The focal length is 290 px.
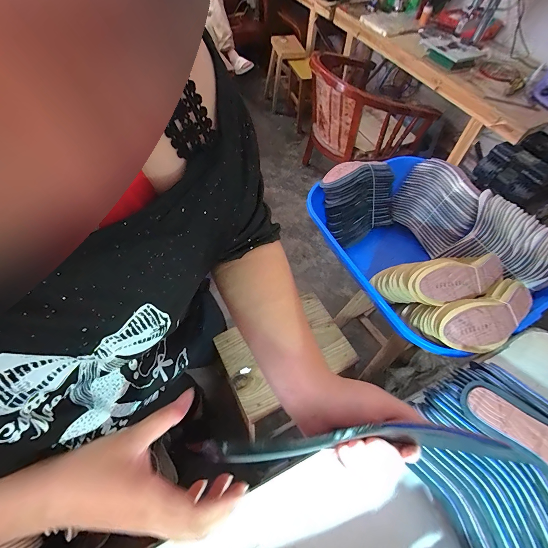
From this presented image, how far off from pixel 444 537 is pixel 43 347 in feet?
1.895

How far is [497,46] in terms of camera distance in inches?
53.53

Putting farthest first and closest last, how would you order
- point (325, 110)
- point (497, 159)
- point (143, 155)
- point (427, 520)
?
point (325, 110), point (497, 159), point (427, 520), point (143, 155)

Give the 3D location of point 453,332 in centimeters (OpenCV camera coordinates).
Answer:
(36.0, 11.7, 57.9)

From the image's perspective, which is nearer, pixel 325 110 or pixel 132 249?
pixel 132 249

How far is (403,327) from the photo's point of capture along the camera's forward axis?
24.40 inches

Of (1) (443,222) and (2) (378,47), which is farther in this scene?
(2) (378,47)

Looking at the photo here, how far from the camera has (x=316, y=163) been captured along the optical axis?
2078mm

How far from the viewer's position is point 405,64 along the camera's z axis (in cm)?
146.7

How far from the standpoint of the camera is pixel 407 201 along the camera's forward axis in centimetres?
92.7

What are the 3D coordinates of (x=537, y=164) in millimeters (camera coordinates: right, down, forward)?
(1004, -419, 1100)

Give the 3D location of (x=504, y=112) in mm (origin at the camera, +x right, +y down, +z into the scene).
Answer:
(860, -603, 1077)

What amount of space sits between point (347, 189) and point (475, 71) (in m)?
0.953

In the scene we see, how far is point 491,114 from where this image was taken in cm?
110.6

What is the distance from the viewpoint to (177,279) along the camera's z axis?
239 mm

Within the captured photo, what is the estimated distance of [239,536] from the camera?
434mm

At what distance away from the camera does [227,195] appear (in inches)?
9.66

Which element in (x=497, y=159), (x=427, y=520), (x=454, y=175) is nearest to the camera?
(x=427, y=520)

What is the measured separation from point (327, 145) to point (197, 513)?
1.780 metres

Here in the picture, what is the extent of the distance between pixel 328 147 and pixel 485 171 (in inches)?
31.50

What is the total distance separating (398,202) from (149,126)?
0.922 meters

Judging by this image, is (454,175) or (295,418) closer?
(295,418)

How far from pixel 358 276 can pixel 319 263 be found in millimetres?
968
